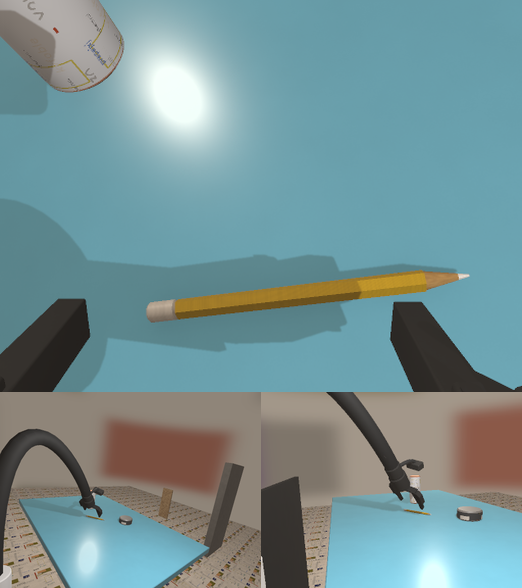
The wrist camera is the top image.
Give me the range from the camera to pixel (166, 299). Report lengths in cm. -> 19.3 centimetres
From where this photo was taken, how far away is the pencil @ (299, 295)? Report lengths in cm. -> 17.3 centimetres
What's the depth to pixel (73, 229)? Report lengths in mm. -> 219 millimetres
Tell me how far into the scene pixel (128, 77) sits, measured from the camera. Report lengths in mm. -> 255 millimetres
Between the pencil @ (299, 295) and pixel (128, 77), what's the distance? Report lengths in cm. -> 16.5 centimetres
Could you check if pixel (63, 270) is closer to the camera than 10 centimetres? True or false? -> false
